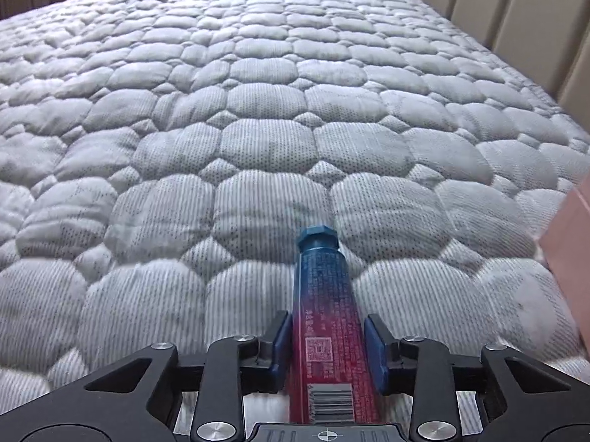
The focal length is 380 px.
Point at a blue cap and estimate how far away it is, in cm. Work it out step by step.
Position in the image: (312, 237)
Endpoints: (298, 239), (337, 237)
Span in the image = sqrt((337 - 298)^2 + (239 - 237)^2) = 39 px
Real span ≈ 2.0 cm
Depth = focal length * real span / span in the image = 380 * 2.0 / 39 = 19.5 cm
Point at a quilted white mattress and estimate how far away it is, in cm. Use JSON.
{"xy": [131, 154], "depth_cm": 24.9}
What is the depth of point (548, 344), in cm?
16.9
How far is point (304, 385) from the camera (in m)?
0.112
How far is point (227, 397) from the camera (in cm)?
7.0
